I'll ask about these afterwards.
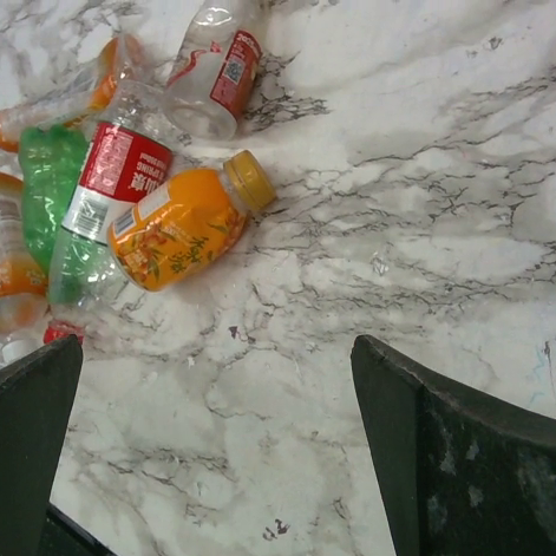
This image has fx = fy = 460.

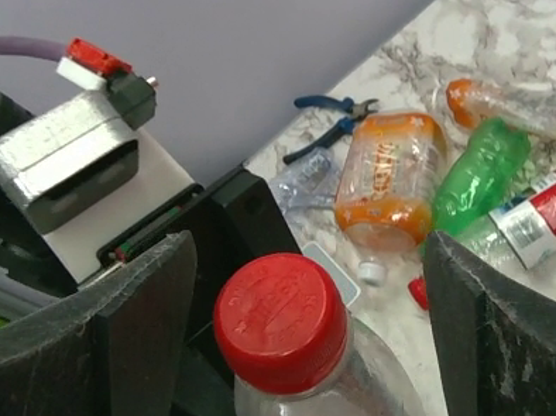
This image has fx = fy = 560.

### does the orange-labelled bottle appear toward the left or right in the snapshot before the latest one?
Left.

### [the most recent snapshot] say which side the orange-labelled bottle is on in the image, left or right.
Right.

